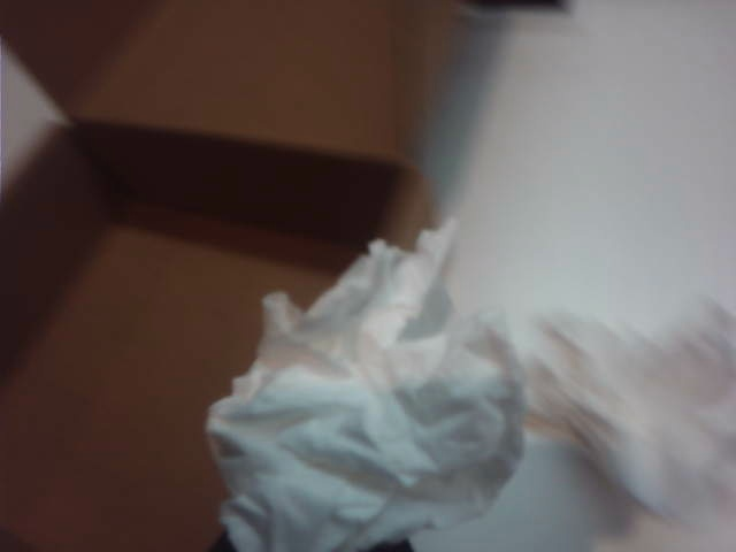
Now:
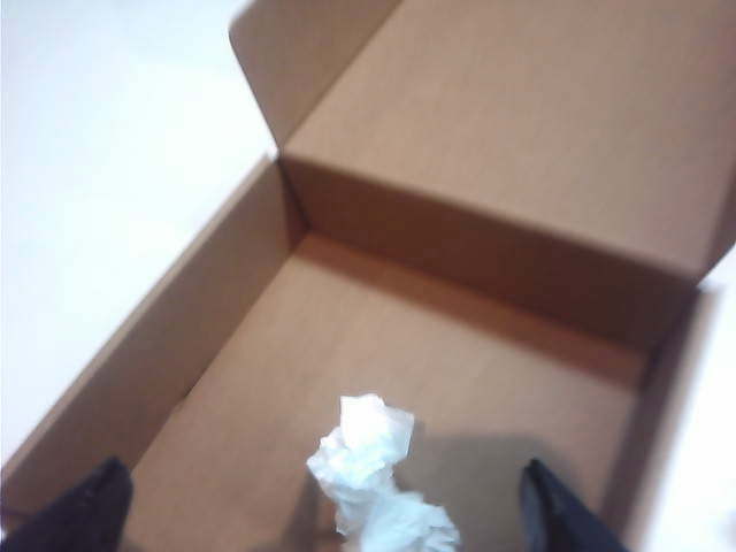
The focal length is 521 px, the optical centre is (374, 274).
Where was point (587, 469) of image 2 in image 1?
hidden
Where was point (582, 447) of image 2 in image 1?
hidden
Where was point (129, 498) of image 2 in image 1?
on the gripper
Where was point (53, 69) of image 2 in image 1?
out of view
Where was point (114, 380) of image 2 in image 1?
out of view
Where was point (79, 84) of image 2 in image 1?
out of view
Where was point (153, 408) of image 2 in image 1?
out of view
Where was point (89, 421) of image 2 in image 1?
out of view
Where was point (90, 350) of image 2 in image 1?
out of view
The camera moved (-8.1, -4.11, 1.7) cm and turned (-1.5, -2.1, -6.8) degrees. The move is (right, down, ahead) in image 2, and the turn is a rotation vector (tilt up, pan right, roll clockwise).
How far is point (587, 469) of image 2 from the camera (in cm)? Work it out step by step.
In image 1: hidden, so can't triangulate
Depth by eye ≈ 21.4 cm
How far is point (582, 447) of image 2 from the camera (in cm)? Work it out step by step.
In image 1: hidden, so can't triangulate
Depth by eye ≈ 21.9 cm
